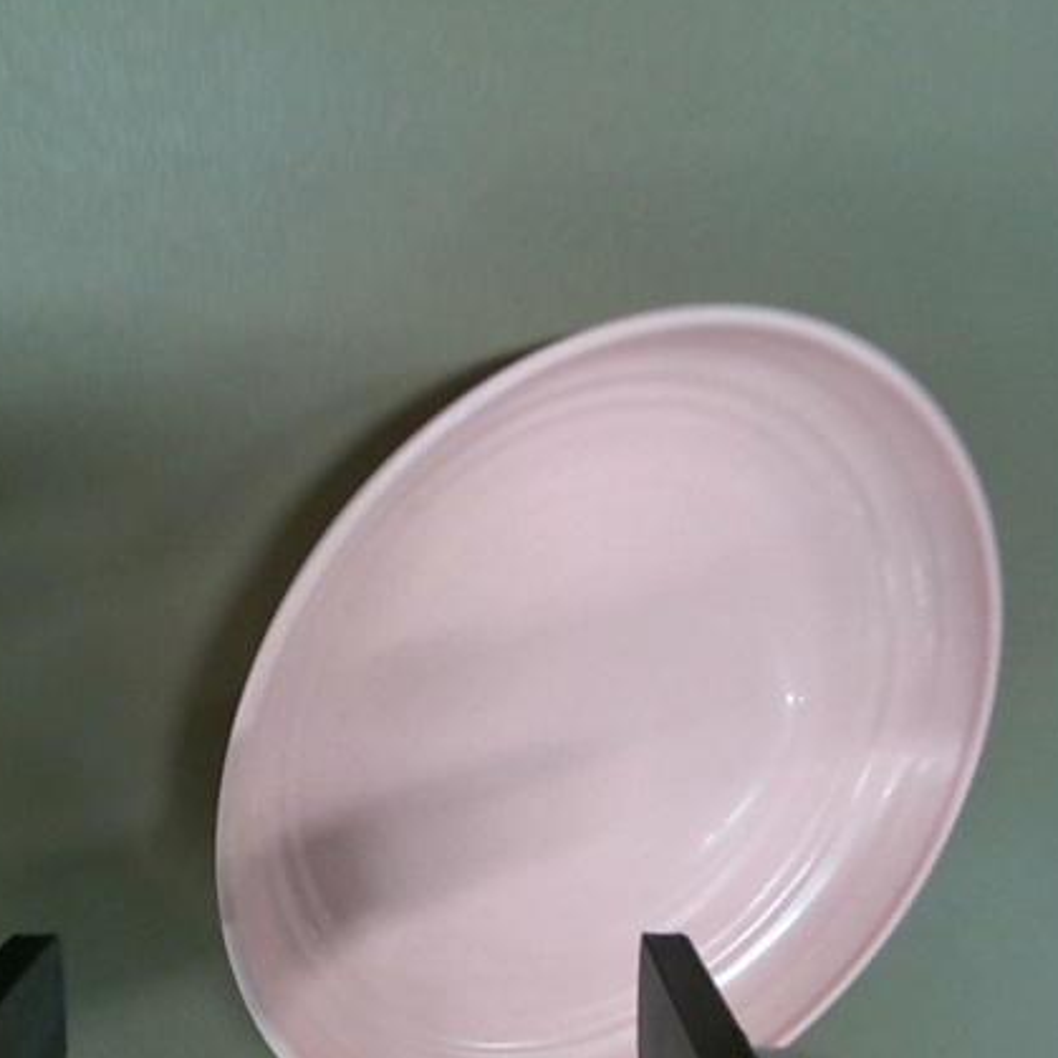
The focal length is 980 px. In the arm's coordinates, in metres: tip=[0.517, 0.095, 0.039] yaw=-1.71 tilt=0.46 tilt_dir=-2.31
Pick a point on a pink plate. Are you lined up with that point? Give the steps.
Pink plate: at (635, 662)
Where the gripper would land: (293, 841)
Gap right in the image ≈ 0.085 m
Gap up in the image ≈ 0.021 m
Image right, in the arm's axes = (cos(yaw), sin(yaw)) = (cos(-1.71), sin(-1.71)) = (-0.139, -0.990)
Image up, in the arm's axes = (-sin(yaw), cos(yaw)) = (0.990, -0.139)
Move = gap right × image right + gap up × image up = 0.085 × (-0.139, -0.990) + 0.021 × (0.990, -0.139) = (0.009, -0.087) m
Target = tip + move = (0.517, 0.095) + (0.009, -0.087) = (0.526, 0.008) m
Length of the move = √(0.009² + (-0.087)²) = 0.087 m
Lined up (within 0.02 m)? 0.087 ≥ 0.02, so no
